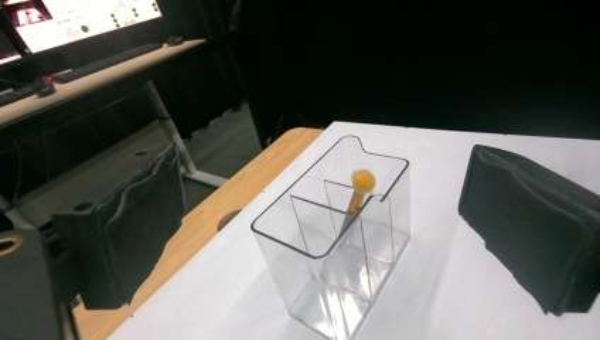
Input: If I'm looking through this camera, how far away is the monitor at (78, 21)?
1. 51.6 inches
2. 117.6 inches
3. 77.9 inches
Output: 1
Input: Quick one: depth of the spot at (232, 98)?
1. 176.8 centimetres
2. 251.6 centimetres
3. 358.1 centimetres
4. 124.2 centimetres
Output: 2
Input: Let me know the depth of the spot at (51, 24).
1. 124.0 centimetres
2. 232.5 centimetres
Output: 1
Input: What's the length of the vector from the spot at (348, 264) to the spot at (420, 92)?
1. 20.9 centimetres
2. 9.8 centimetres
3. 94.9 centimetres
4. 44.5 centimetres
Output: 3
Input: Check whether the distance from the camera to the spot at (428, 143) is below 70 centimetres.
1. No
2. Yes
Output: 2
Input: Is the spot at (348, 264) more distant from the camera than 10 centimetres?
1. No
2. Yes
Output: 2
